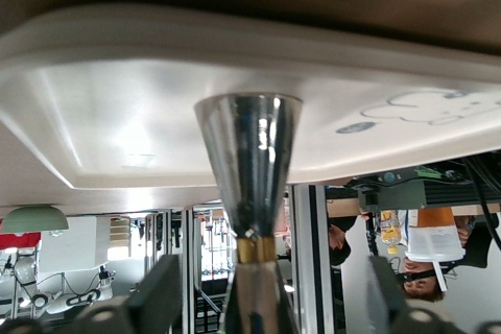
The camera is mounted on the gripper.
(1) Estimate the straight-line distance from the gripper tips to the silver metal vessel seen at (248, 150).
A: 62 millimetres
B: 192 millimetres
C: 110 millimetres
D: 337 millimetres
Solution: A
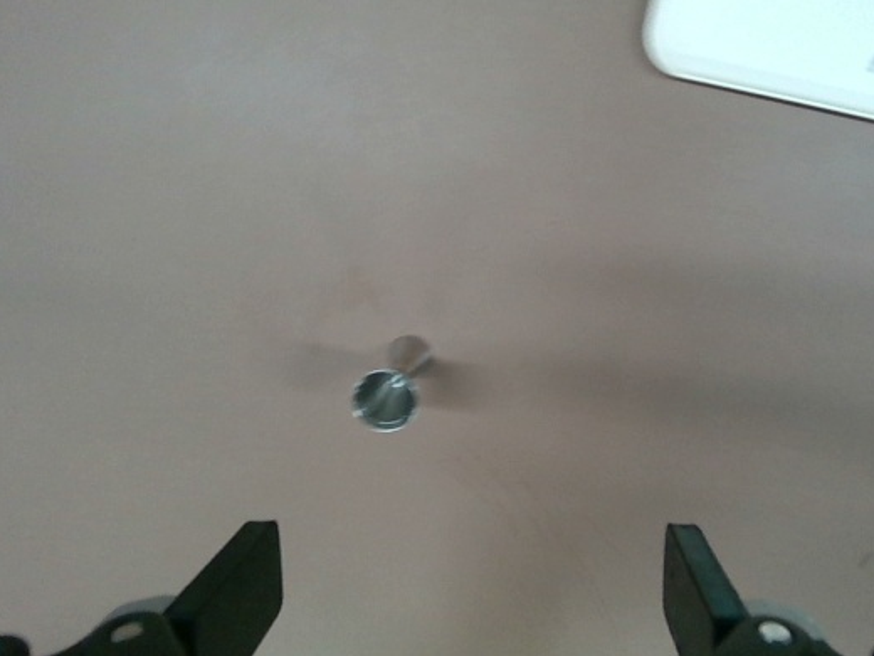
(2) Estimate the straight-line distance from the gripper tips to the jigger seen at (387, 391).
A: 87 millimetres
B: 335 millimetres
C: 213 millimetres
D: 136 millimetres
Solution: B
